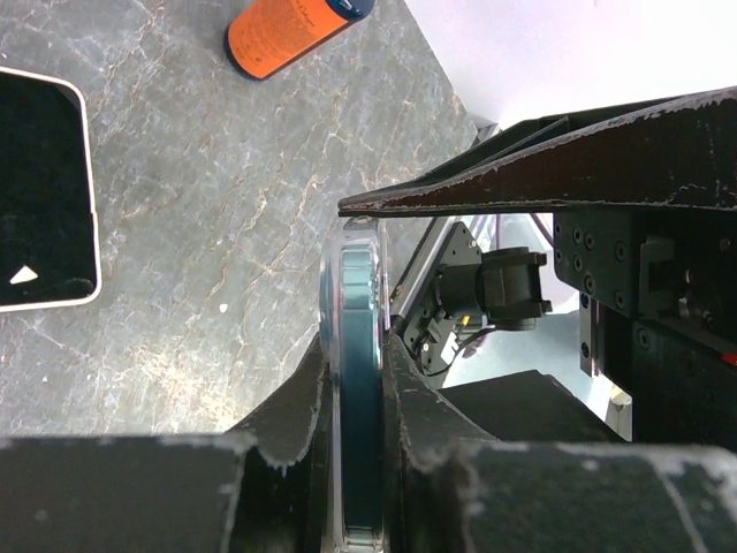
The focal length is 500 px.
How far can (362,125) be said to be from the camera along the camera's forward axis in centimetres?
55.5

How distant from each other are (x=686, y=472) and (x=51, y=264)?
364 millimetres

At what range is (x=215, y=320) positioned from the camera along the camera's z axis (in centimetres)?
40.8

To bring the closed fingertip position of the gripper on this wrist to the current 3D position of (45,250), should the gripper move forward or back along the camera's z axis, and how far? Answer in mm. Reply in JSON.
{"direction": "forward", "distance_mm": 167}

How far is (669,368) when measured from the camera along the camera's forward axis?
0.440ft

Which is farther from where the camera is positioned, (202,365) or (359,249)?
(202,365)

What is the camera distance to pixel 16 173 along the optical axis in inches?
12.13

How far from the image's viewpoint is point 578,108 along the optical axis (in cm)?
68.5

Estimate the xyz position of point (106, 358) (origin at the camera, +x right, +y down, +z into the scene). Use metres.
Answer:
(-0.184, 0.058, 0.346)

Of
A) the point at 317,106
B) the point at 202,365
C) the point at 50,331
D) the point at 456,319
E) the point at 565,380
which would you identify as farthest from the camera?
the point at 565,380

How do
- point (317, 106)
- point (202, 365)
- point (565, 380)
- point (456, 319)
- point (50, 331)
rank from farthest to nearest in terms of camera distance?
1. point (565, 380)
2. point (456, 319)
3. point (317, 106)
4. point (202, 365)
5. point (50, 331)

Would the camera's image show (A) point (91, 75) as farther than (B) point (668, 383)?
Yes

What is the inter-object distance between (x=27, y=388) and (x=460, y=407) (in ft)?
0.927

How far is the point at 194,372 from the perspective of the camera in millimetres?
391

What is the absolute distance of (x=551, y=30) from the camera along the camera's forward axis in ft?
2.044

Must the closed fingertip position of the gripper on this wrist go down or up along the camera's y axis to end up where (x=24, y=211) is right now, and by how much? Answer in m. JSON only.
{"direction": "up", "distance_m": 0.060}

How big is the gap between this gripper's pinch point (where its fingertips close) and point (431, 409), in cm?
6.4

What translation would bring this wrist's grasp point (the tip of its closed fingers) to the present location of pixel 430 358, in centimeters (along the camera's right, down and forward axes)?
(7.5, 7.8, 44.0)

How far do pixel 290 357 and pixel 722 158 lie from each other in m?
0.404

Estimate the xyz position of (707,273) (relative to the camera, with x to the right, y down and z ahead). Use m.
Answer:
(0.091, -0.001, 0.132)

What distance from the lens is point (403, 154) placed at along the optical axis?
60.6cm

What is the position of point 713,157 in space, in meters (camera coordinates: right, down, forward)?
(0.064, -0.022, 0.092)

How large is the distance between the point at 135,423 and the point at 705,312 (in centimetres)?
35.5

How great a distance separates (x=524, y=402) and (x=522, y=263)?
1.124 feet

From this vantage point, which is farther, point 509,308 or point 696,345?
point 509,308

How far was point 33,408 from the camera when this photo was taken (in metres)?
0.313

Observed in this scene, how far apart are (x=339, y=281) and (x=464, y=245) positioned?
0.578 meters
